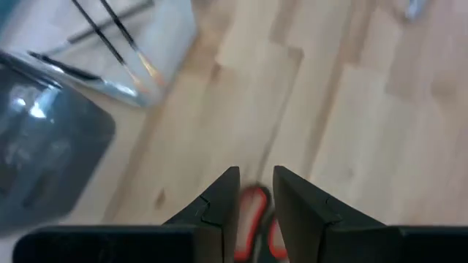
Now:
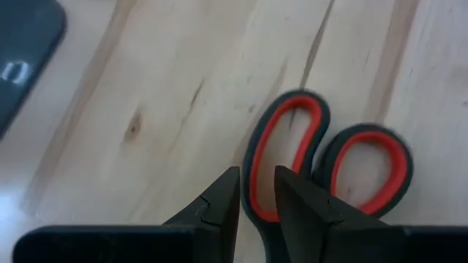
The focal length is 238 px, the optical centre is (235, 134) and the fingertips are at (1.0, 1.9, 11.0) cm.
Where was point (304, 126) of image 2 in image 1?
[258, 204]
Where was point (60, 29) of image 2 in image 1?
[111, 136]
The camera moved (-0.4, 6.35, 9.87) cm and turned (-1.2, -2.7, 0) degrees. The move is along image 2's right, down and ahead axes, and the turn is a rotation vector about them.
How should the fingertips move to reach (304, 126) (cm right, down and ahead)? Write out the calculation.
Match in image 1: (258, 204)
Lens distortion: small
Corrected for the turn = (258, 204) rotated by (1.2, 2.7, 0) degrees = (269, 199)
Disparity in y = 199 - 126 = 73 px
Pixels from centre = 199 - 134 = 65 px
Depth = (focal length × move down - pixels from centre × move ahead) / disparity = (238 × 6.35 - 65 × 9.87) / 73 = (1511.3 - 641.55) / 73 = 869.75 / 73 = 11.9 cm
Right of the camera = (x - centre x) × depth / focal length = (304 - 235) × 11.9 / 238 = 3.5 cm
Down from the camera = (y - centre y) × depth / focal length = (126 - 134) × 11.9 / 238 = -0.4 cm
Offset = (right, down, depth) - fingertips = (3.5, -0.4, 11.9) - (1.0, 1.9, 11.0) = (2.5, -2.3, 0.9) cm
Would the fingertips close on that exact spot? no
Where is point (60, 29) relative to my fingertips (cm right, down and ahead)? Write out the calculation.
Match in image 1: (111, 136)
Lens distortion: small
Corrected for the turn = (111, 136) rotated by (1.2, 2.7, 0) degrees = (125, 131)
Disparity in y = 131 - 29 = 102 px
Pixels from centre = 131 - 134 = -3 px
Depth = (focal length × move down - pixels from centre × move ahead) / disparity = (238 × 6.35 - (-3) × 9.87) / 102 = (1511.3 - (-29.61)) / 102 = 1540.91 / 102 = 15.1 cm
Right of the camera ≈ -11.3 cm
Down from the camera ≈ -6.8 cm
Offset = (right, down, depth) - fingertips = (-11.3, -6.8, 15.1) - (1.0, 1.9, 11.0) = (-12.3, -8.7, 4.1) cm
Would the fingertips close on that exact spot? no
